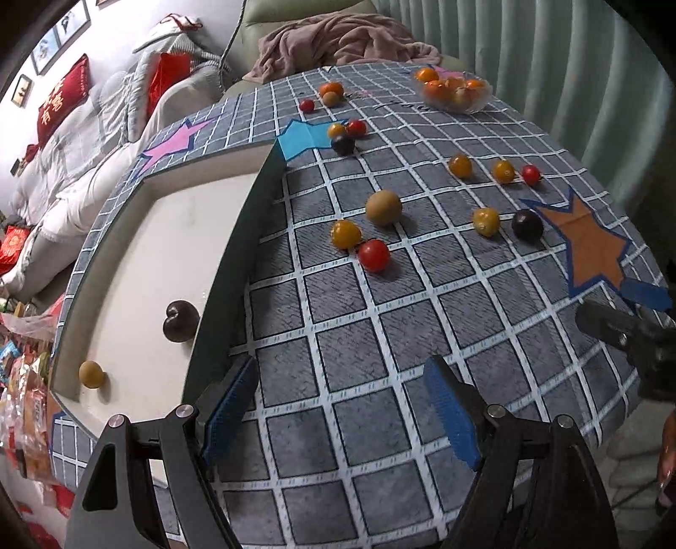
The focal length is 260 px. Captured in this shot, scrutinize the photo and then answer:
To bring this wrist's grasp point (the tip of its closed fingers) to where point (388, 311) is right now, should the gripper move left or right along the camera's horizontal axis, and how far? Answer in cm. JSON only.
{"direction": "right", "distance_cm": 2.9}

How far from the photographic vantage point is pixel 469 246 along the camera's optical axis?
170 millimetres

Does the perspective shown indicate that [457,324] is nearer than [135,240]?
Yes

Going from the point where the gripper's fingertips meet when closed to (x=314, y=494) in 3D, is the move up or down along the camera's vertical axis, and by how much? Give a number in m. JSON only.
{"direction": "down", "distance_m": 0.074}

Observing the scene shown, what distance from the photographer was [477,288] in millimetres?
154

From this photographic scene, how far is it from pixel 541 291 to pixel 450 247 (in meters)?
0.08

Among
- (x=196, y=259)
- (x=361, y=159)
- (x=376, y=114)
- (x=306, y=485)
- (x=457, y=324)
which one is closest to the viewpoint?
(x=306, y=485)

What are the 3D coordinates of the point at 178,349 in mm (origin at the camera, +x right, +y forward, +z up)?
(-116, 157, -43)

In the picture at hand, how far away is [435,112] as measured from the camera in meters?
0.29

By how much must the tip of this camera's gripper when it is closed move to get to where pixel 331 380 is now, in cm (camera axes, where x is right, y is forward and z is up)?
(-0.5, 0.9, -1.6)

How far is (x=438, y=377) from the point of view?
0.316ft

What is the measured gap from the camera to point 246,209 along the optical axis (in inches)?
6.87

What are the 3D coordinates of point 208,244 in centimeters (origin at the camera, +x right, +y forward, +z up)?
(-11.4, 20.3, 3.8)

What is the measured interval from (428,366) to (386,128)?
28.0 cm

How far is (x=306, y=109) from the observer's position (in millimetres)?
319

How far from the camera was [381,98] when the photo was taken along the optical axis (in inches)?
12.97

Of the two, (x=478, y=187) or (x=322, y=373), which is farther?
(x=478, y=187)

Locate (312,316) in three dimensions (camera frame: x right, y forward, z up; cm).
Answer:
(-1.7, 16.0, -1.7)

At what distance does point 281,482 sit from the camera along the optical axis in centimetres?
11.1

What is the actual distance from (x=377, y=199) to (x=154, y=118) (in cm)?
104.9

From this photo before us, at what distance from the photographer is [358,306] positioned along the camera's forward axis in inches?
6.26

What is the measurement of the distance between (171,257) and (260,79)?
2.780 feet

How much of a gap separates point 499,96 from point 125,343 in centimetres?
112.3

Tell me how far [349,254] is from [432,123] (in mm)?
234

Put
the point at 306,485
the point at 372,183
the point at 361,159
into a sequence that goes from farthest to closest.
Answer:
1. the point at 361,159
2. the point at 372,183
3. the point at 306,485

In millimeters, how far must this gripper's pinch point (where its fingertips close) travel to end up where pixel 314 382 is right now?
25

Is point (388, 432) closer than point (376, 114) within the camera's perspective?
Yes
